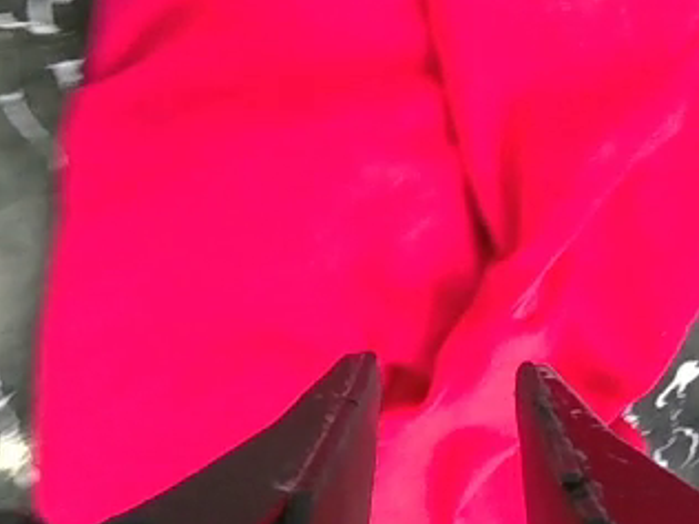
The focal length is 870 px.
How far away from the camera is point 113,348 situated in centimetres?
22.1

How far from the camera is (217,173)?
209 millimetres

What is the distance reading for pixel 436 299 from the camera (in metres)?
0.240

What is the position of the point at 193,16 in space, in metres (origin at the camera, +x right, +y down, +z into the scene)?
(-0.034, -0.054, 0.195)

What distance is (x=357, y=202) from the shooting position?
221 mm

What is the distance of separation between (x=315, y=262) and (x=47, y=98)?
7.3 centimetres

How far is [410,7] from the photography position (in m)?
0.208

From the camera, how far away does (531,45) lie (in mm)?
213

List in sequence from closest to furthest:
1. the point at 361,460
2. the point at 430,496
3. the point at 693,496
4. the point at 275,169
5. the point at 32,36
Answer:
the point at 693,496 < the point at 361,460 < the point at 32,36 < the point at 275,169 < the point at 430,496

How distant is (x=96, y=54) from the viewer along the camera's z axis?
0.195m

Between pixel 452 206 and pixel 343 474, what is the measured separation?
0.476 feet

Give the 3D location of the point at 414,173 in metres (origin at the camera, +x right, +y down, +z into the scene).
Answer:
(0.017, -0.023, 0.222)

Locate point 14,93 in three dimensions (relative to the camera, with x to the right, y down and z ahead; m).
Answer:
(-0.071, -0.036, 0.195)

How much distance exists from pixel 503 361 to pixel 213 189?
0.311 feet

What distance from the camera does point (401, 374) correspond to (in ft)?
0.803

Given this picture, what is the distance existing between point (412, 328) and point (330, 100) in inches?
2.74

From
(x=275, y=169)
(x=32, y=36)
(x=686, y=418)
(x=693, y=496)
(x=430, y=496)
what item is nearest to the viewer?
(x=693, y=496)

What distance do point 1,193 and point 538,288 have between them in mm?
136

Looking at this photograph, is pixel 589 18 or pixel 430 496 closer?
pixel 589 18

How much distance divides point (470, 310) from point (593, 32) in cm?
8.0

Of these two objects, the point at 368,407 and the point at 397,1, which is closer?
the point at 368,407

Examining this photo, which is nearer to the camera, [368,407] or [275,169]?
[368,407]

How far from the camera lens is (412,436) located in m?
0.247
